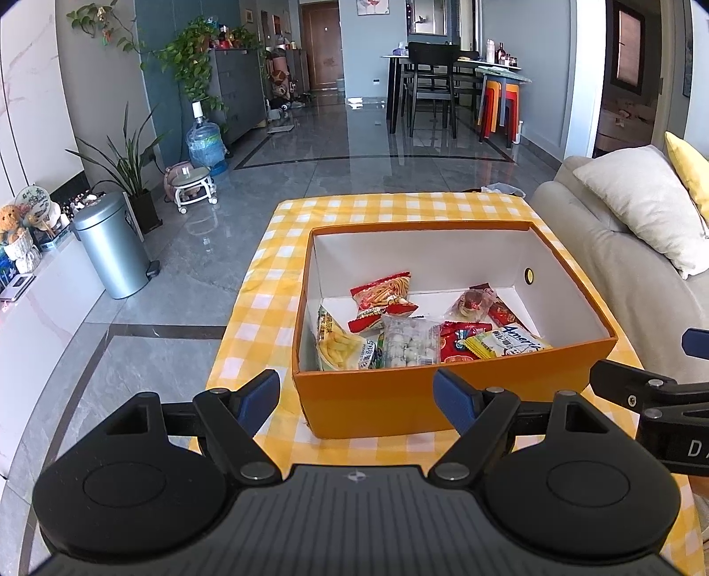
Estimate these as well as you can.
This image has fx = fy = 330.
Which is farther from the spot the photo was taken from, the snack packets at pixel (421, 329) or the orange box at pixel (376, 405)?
My answer is the snack packets.

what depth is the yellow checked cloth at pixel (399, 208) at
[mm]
Looks like 665 mm.

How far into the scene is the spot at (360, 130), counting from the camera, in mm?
That's 2846 mm.

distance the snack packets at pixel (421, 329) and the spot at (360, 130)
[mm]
2967 mm

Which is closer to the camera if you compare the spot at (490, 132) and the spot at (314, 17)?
The spot at (490, 132) is closest.

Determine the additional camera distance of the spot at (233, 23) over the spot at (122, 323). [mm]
Estimated 1465 mm.

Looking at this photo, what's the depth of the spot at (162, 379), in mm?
Around 842 mm.

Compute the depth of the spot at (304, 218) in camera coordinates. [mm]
It's about 652 mm away.

